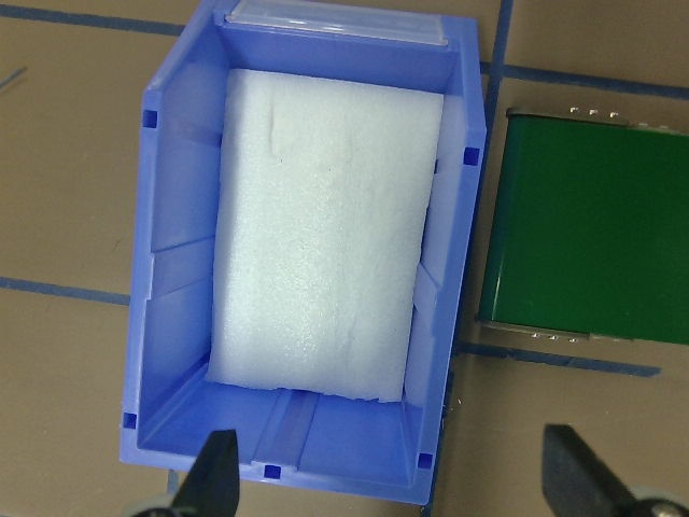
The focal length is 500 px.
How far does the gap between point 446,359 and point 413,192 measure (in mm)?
145

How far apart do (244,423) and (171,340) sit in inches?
3.32

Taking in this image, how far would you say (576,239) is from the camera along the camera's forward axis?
0.366m

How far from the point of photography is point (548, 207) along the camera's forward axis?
364 mm

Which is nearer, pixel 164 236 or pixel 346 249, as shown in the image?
pixel 164 236

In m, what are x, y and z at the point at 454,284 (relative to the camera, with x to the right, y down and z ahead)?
(0.067, 0.017, 0.315)

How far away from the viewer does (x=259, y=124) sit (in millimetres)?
403

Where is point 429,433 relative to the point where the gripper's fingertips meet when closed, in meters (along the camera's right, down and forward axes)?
(0.040, 0.057, 0.165)

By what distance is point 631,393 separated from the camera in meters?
0.446

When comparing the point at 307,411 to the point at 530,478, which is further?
the point at 530,478

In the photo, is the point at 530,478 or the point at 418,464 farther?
the point at 530,478

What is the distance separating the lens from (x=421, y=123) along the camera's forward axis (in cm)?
39.7

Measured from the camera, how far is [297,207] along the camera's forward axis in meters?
0.410

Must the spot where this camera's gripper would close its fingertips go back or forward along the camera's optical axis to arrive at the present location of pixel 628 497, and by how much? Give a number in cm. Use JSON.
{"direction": "back", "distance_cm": 4.9}

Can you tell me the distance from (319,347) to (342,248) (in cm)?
8.7

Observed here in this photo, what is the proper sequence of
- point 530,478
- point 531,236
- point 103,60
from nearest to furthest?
point 531,236 < point 103,60 < point 530,478

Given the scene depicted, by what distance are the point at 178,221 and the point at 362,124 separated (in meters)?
0.162

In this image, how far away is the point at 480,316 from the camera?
385 mm

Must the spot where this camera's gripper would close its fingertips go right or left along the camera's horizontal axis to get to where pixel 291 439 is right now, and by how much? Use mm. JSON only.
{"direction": "left", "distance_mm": 54}

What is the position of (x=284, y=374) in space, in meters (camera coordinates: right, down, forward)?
(-0.055, 0.100, 0.426)

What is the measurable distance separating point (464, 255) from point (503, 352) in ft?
0.568

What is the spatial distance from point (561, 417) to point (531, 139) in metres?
0.256

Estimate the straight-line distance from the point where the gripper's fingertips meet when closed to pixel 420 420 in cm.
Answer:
18.5

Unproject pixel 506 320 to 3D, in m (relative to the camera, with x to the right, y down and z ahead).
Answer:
(0.119, 0.047, 0.376)

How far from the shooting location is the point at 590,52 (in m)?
0.412

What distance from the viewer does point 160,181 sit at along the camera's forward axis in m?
0.321

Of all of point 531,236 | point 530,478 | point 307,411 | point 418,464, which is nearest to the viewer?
point 418,464
